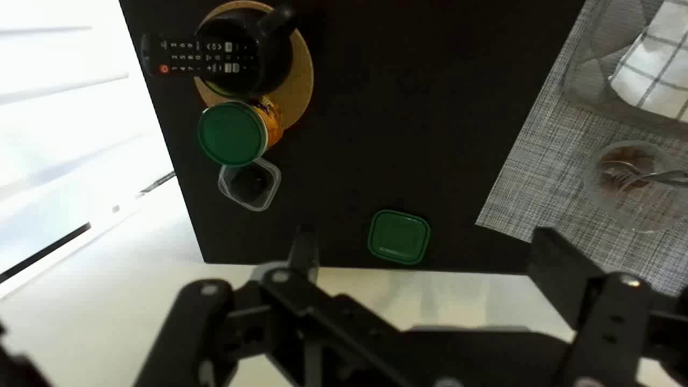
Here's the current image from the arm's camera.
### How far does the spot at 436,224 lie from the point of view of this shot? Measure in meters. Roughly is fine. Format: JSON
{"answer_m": 0.61}

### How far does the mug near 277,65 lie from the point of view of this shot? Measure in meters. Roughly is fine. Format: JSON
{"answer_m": 0.50}

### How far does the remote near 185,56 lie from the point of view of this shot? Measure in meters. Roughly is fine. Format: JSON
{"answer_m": 0.43}

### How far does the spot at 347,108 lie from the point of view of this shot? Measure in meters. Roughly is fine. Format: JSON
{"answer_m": 0.55}

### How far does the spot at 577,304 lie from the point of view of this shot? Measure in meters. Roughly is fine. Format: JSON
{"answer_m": 0.13}

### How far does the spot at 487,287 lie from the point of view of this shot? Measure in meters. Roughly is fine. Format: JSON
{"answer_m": 0.58}

